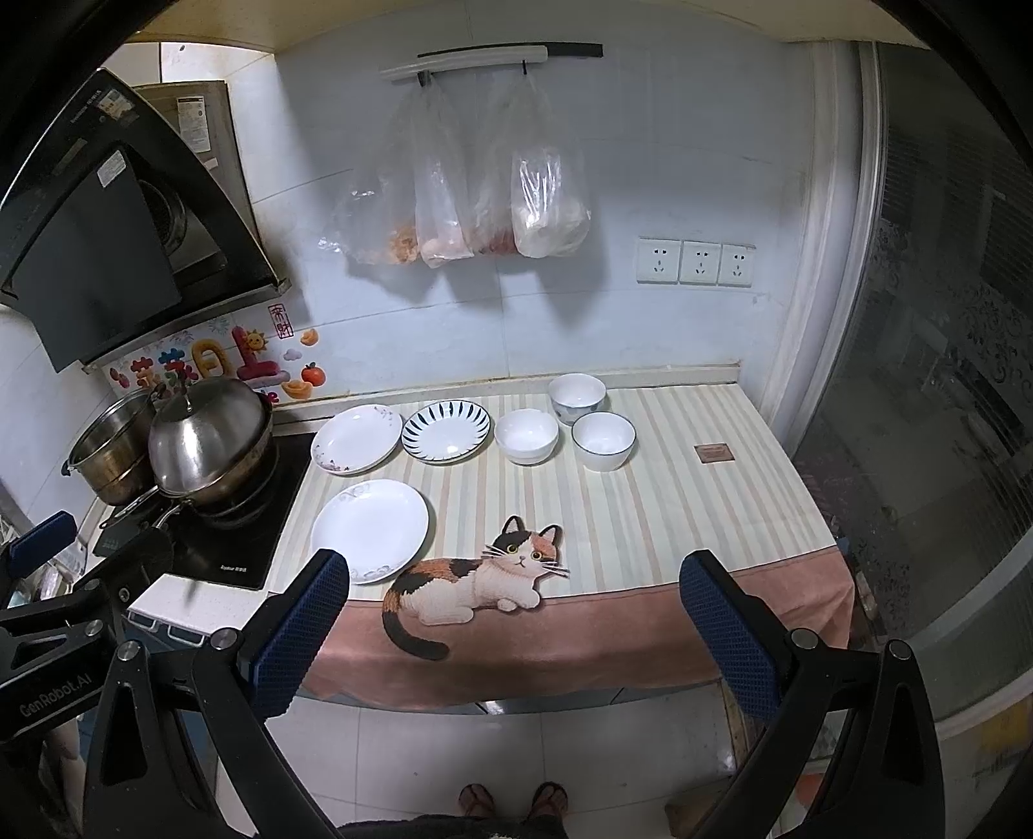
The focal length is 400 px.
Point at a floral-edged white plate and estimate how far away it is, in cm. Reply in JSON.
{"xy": [356, 439], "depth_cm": 83.1}
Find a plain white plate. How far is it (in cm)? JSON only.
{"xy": [371, 530], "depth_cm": 64.7}
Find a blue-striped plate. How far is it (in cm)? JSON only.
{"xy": [446, 431], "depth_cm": 82.4}
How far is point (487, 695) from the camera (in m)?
0.54
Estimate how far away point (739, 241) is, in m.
0.65
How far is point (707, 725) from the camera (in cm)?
91.1
